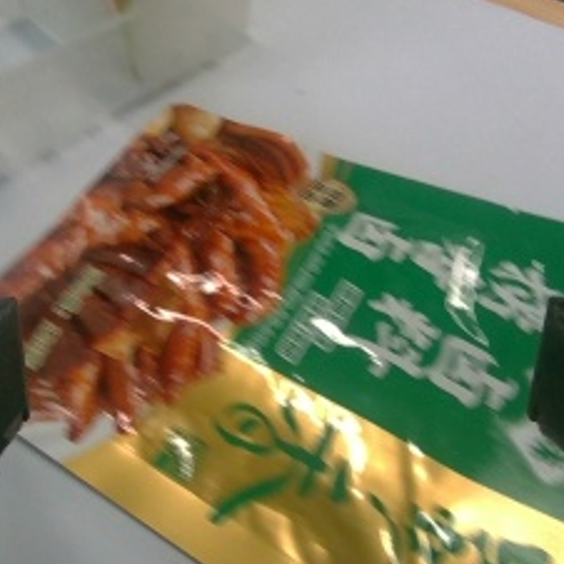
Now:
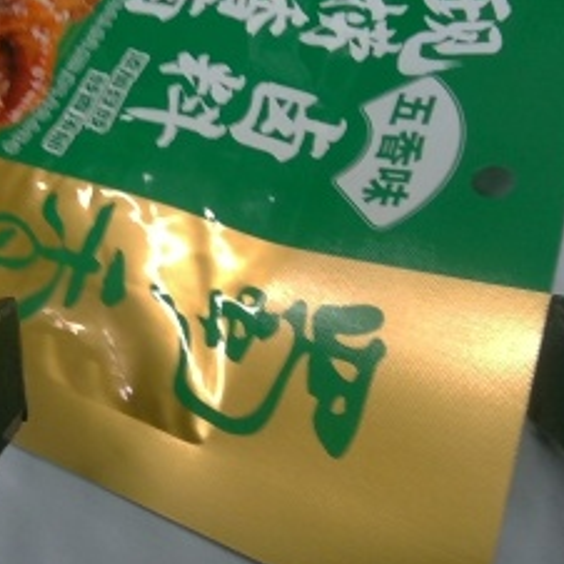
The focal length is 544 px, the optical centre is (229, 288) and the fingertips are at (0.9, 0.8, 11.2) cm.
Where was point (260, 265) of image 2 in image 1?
[453, 493]
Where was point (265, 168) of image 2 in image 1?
[456, 411]
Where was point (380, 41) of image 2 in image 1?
[541, 318]
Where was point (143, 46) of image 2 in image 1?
[355, 280]
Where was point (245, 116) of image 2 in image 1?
[439, 362]
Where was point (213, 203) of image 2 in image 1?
[415, 432]
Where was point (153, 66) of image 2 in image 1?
[364, 300]
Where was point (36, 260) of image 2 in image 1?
[275, 451]
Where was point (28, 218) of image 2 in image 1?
[268, 413]
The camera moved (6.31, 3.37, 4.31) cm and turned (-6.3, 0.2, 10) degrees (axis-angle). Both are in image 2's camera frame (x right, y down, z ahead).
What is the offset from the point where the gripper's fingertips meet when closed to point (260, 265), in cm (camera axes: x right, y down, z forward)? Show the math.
Match in image 1: (453, 493)
Lens distortion: small
Corrected for the turn = (453, 493) rotated by (6.3, -0.2, -10) degrees = (470, 387)
Parallax in x = 470 − 260 = 210 px
Pixels from centre = 470 − 229 = 241 px
Depth = (focal length × move right − pixels from centre × move ahead) / parallax = (544 × 6.31 − 241 × 4.31) / 210 = (3432.64 − 1038.71) / 210 = 2393.93 / 210 = 11.4 cm
Right of the camera = (x − centre x) × depth / focal length = (260 − 229) × 11.4 / 544 = 0.6 cm
Down from the camera = (y − centre y) × depth / focal length = (265 − 288) × 11.4 / 544 = -0.5 cm
Offset = (right, down, depth) − fingertips = (0.6, -0.5, 11.4) − (0.9, 0.8, 11.2) = (-0.3, -1.3, 0.2) cm
Between the fingers? maybe
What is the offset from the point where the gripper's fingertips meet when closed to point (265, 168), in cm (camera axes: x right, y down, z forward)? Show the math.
Match in image 1: (456, 411)
Lens distortion: small
Corrected for the turn = (456, 411) rotated by (6.3, -0.2, -10) degrees = (463, 309)
Parallax in x = 463 − 265 = 198 px
Pixels from centre = 463 − 229 = 234 px
Depth = (focal length × move right − pixels from centre × move ahead) / parallax = (544 × 6.31 − 234 × 4.31) / 198 = (3432.64 − 1008.54) / 198 = 2424.1 / 198 = 12.2 cm
Right of the camera = (x − centre x) × depth / focal length = (265 − 229) × 12.2 / 544 = 0.8 cm
Down from the camera = (y − centre y) × depth / focal length = (168 − 288) × 12.2 / 544 = -2.7 cm
Offset = (right, down, depth) − fingertips = (0.8, -2.7, 12.2) − (0.9, 0.8, 11.2) = (-0.1, -3.5, 1.0) cm
Between the fingers? no
